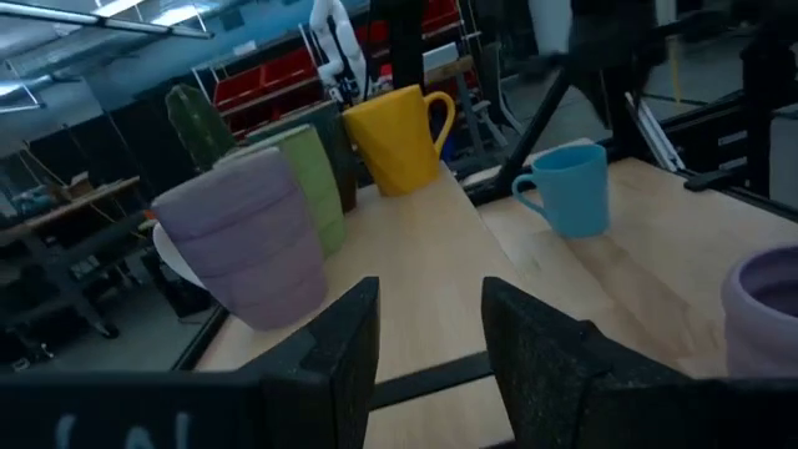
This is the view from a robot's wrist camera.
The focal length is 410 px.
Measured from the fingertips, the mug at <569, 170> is 417 millimetres away.
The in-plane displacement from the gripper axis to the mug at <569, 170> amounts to 185 millimetres right and 41 millimetres down.
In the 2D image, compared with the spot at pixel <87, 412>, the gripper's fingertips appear higher.
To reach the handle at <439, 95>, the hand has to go right.
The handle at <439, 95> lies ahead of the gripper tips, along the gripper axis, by 369 millimetres.
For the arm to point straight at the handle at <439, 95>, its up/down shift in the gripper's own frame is 42 millimetres up.
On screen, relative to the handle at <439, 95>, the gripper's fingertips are lower.
